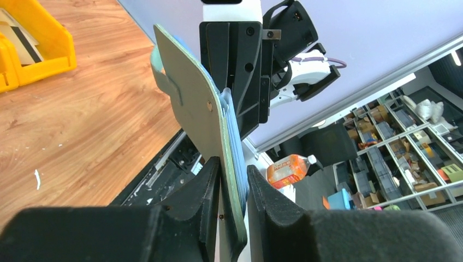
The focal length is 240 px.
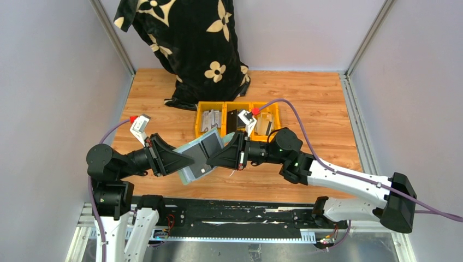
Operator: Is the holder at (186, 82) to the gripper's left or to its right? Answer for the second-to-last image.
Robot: left
